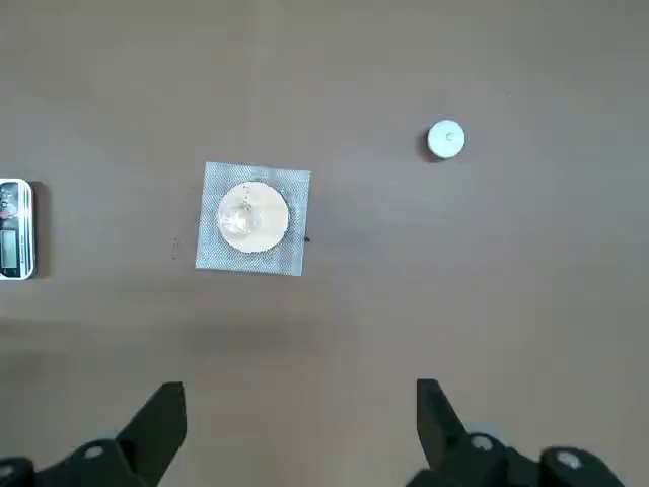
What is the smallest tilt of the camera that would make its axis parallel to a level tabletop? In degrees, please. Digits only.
88
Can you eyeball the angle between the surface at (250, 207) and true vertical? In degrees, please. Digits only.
78
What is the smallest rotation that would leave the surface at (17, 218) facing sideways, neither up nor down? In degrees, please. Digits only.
88
